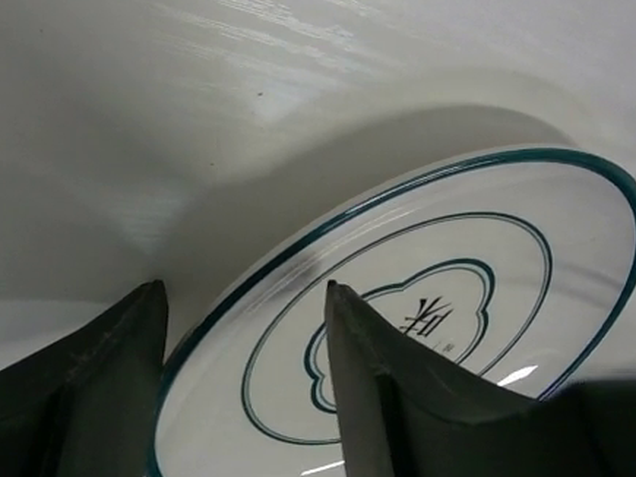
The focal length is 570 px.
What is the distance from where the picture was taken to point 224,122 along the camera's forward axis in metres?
0.12

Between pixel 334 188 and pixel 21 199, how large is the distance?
73 mm

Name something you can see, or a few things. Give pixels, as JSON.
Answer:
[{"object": "plate", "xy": [408, 324]}]

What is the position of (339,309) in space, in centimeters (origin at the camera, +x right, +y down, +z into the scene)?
(0.4, 1.5, 12.3)

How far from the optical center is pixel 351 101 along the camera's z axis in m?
0.13

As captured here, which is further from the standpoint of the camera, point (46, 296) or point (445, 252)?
point (445, 252)

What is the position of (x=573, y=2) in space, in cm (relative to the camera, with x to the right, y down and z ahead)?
(5.9, -5.5, 13.6)

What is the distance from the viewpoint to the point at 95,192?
0.387ft

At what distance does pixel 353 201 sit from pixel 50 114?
0.08 meters

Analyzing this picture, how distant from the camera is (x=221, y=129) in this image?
12.0cm

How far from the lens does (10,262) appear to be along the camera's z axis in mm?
121

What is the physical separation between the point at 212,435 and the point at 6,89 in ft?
0.45

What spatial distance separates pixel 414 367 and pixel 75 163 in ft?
0.25

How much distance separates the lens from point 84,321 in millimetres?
141

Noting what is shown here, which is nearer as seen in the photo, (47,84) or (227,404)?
(47,84)

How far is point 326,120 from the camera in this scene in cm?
13.0

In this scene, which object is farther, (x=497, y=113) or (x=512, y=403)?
(x=497, y=113)

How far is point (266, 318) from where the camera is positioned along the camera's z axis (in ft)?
0.54
